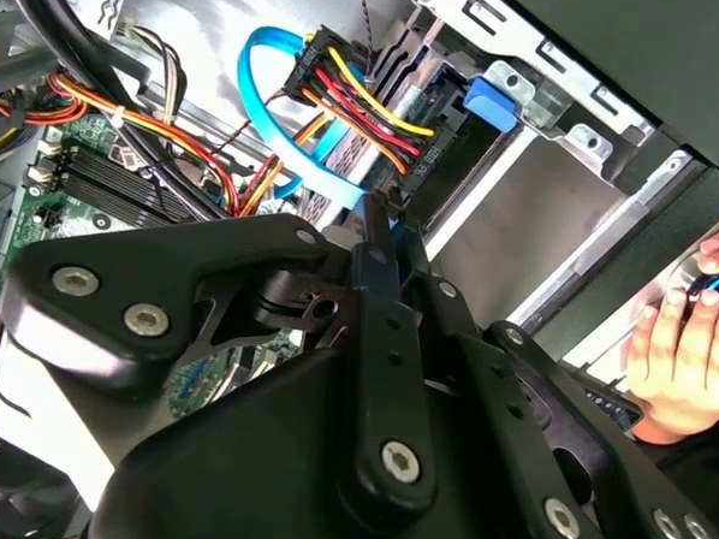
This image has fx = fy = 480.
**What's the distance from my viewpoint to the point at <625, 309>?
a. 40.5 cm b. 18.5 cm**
a.

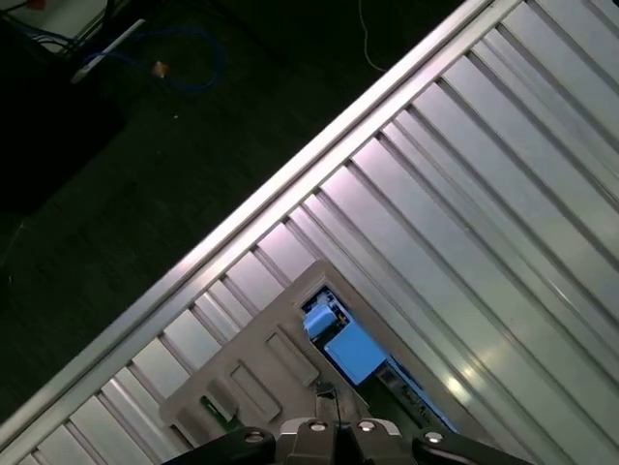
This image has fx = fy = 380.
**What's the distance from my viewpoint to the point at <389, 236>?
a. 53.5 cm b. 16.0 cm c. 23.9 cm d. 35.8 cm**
d.

